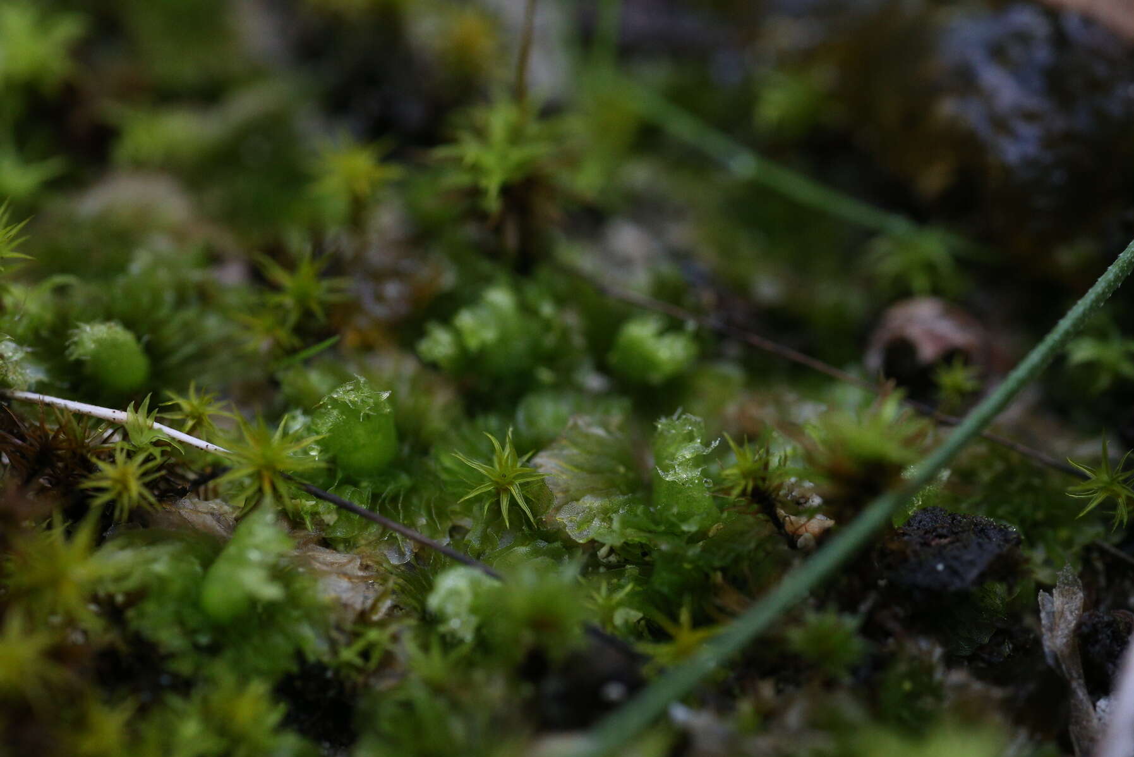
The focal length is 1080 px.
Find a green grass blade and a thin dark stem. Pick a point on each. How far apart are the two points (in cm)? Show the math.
Green grass blade: at (759, 164), depth ≈ 9.0 cm
Thin dark stem: at (820, 368), depth ≈ 7.1 cm
Difference in the image plane ≈ 1.8 cm
Depth difference = 9.0 - 7.1 = 1.9 cm
Straight-line distance = √(difference in the image plane² + depth difference²) = √(1.8² + 1.9²) = 2.6 cm
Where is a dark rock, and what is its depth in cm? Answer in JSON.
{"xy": [947, 551], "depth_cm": 5.6}
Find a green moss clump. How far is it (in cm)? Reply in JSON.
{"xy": [246, 567], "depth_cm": 5.4}
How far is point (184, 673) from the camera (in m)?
0.053
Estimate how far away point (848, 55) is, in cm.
9.0
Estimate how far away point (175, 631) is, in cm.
5.3
